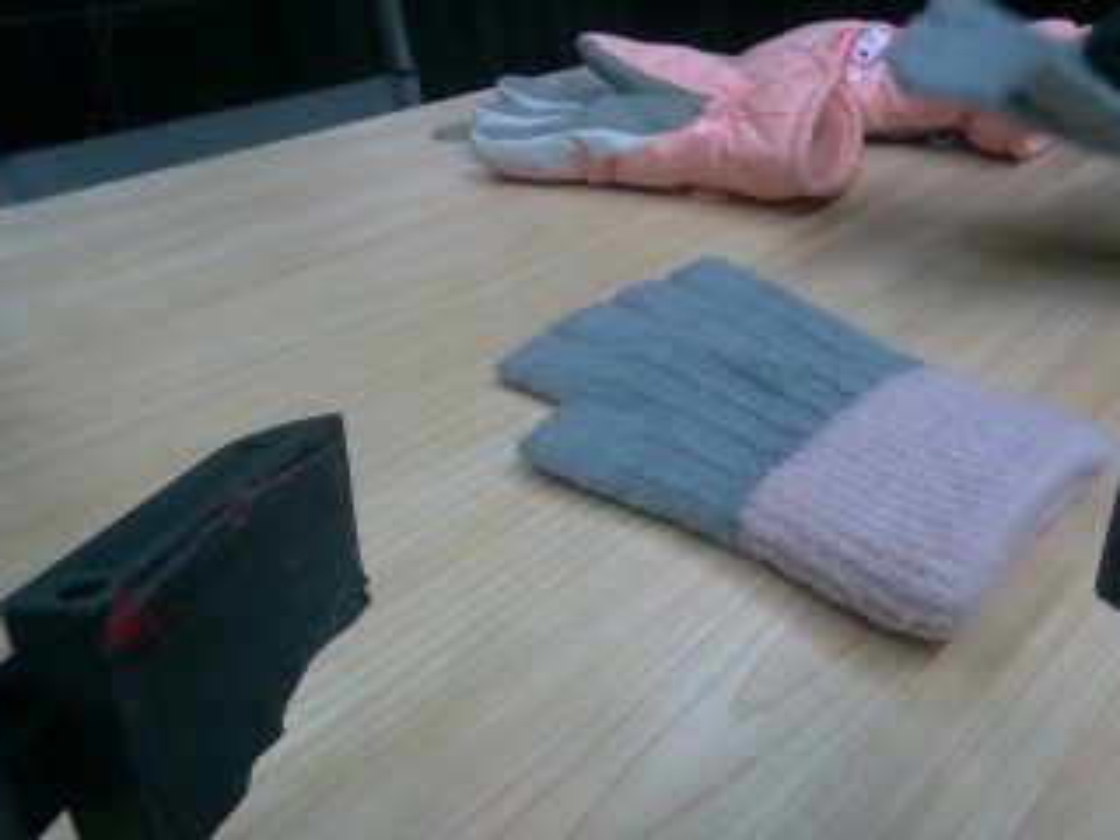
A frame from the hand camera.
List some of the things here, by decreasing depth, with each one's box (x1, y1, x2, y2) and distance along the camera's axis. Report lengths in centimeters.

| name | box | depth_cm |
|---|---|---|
| pink and gray glove | [742, 21, 1088, 158] | 40.9 |
| pink and gray glove | [469, 35, 864, 200] | 35.5 |

